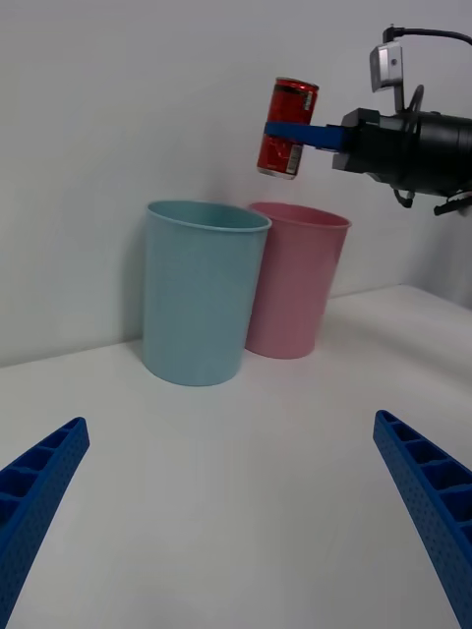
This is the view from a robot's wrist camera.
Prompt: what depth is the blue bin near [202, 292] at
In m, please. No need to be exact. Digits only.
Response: 0.45

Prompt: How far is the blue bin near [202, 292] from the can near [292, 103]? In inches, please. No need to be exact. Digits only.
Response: 9

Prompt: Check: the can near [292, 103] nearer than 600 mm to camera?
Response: Yep.

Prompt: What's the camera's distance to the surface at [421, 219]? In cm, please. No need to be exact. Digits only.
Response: 99

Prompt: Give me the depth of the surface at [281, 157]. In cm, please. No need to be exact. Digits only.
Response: 42

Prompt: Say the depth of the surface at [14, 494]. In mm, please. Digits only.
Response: 109

